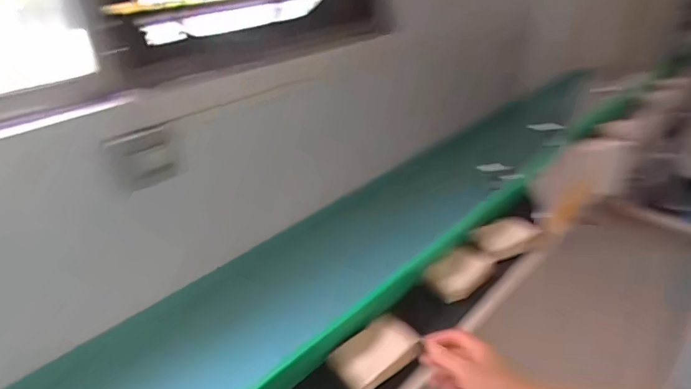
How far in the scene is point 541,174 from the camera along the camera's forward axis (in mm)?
1102

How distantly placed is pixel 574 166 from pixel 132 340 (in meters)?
1.215

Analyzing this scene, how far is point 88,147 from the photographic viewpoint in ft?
4.379

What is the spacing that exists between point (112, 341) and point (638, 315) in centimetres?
115.6

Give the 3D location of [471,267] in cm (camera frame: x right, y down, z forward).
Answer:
(22.7, 13.2, 76.8)

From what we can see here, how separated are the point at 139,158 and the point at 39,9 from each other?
65.1 centimetres

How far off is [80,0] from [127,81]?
335 millimetres

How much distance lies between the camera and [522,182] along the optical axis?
1017 millimetres

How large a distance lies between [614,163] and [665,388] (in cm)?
58.3

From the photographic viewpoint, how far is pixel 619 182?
1.216 m

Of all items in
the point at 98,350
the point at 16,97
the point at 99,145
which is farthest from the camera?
the point at 99,145

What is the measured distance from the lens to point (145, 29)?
1554 millimetres

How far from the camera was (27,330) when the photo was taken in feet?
4.236

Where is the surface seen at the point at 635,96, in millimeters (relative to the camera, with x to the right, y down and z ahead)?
(1209, -409, 1779)

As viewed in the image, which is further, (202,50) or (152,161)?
(202,50)

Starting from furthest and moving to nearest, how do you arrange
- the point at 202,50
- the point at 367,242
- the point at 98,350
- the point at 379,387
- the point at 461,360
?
the point at 367,242
the point at 202,50
the point at 98,350
the point at 379,387
the point at 461,360

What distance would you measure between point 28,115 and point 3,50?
2.032ft

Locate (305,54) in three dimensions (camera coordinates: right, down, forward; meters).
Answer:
(-0.155, -0.540, 1.647)

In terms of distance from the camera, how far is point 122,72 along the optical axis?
1655 millimetres

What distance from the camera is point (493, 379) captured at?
47.5cm

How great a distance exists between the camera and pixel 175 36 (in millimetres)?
1584

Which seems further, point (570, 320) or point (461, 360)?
point (570, 320)

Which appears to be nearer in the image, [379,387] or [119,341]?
[379,387]
